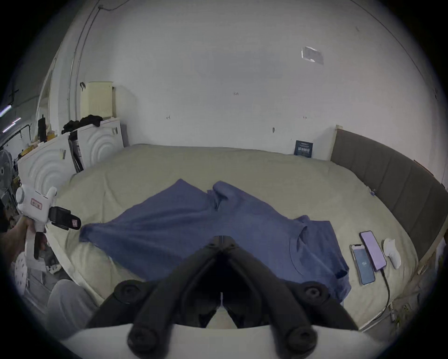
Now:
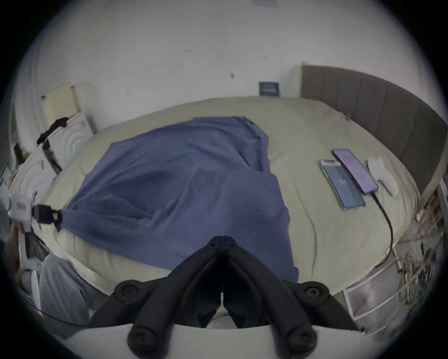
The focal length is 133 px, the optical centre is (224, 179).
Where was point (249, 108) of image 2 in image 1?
[292, 175]
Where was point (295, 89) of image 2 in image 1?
[326, 151]
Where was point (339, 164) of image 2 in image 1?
[363, 247]
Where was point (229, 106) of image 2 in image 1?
[272, 167]
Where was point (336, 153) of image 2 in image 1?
[362, 236]
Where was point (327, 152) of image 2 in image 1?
[356, 236]
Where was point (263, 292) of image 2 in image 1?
on the gripper
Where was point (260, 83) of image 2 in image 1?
[297, 142]
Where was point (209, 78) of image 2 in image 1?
[251, 127]
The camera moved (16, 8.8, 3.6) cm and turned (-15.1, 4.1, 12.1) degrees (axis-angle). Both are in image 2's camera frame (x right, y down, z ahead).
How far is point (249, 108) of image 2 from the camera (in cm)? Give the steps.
Same point in image 1: (292, 175)
Lens distortion: too large to triangulate
Depth by eye ≈ 58.1 cm
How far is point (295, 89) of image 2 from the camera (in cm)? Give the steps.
Same point in image 1: (326, 151)
Lens distortion: too large to triangulate
Depth by eye ≈ 90.0 cm
